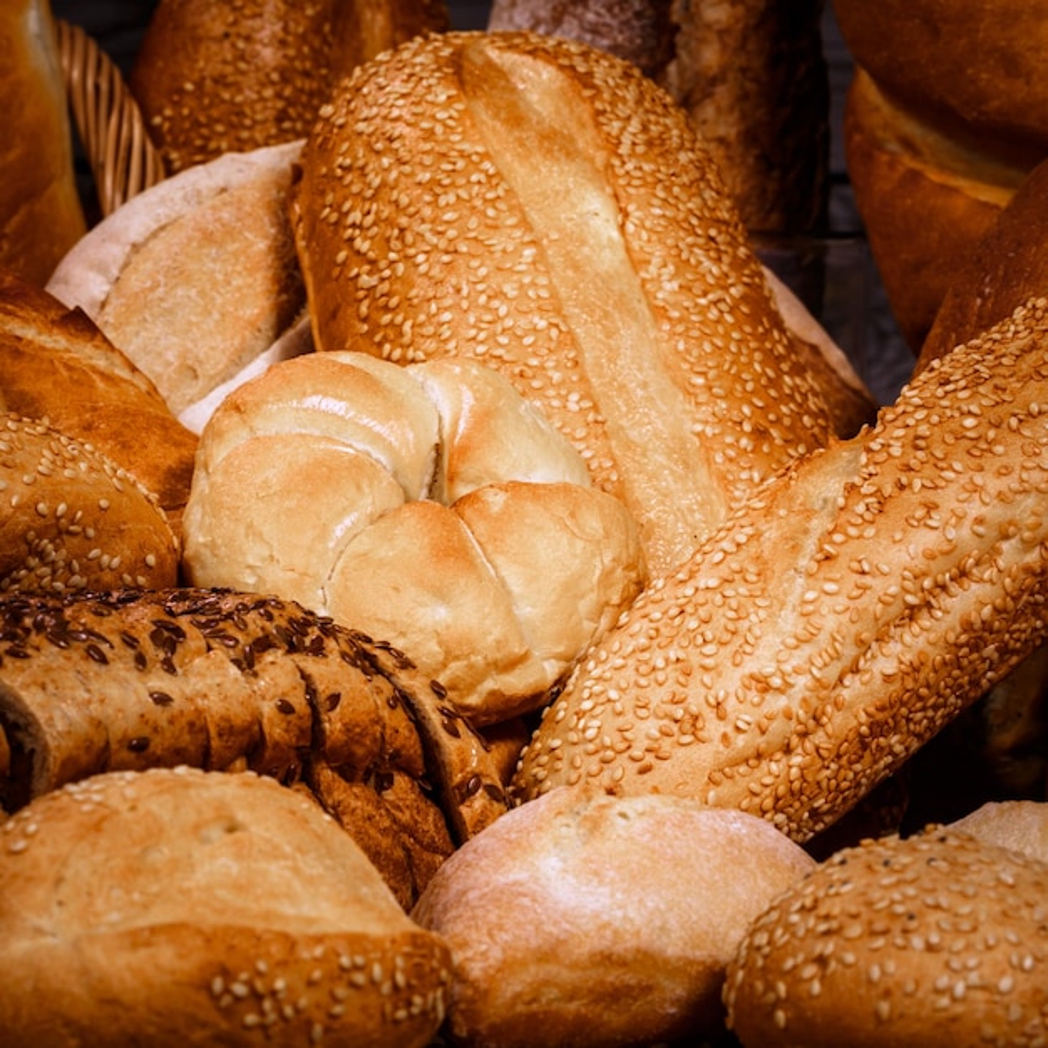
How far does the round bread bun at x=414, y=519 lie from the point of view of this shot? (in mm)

485

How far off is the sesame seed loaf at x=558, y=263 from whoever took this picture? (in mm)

569

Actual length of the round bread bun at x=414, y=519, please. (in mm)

100

